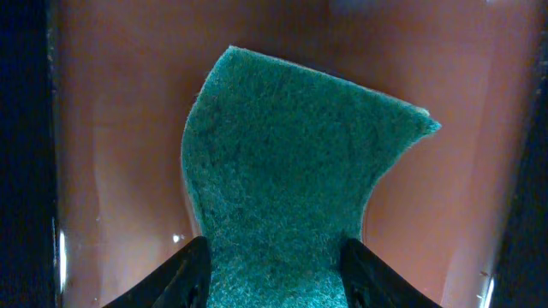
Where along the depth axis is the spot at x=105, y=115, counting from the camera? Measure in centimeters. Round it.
10 cm.
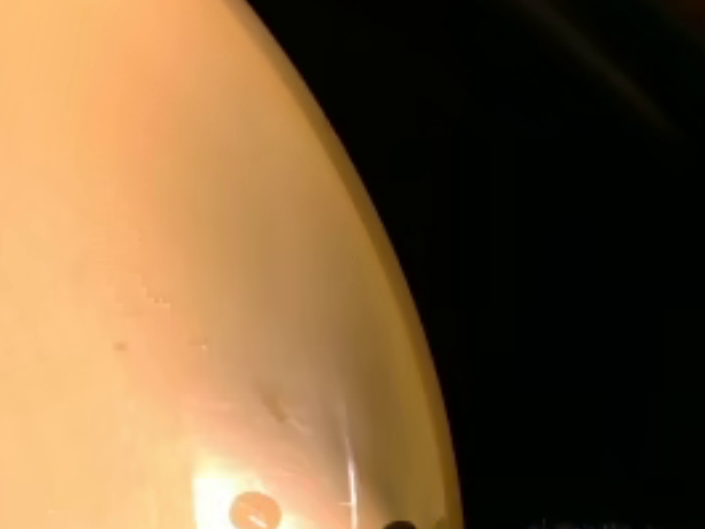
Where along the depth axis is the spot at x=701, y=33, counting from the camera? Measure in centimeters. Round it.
9 cm.
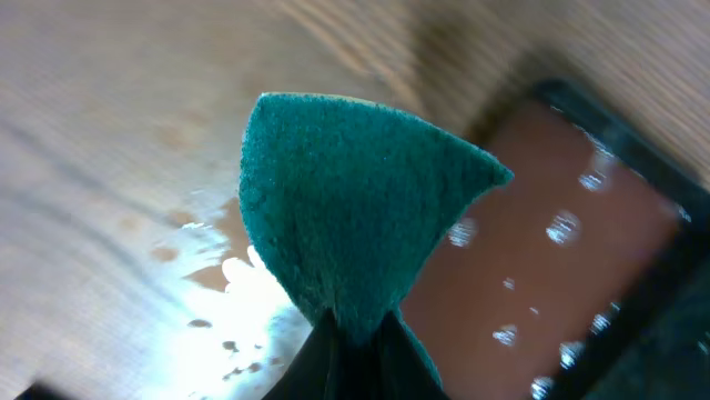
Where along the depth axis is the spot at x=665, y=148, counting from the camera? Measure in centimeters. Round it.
29 cm.
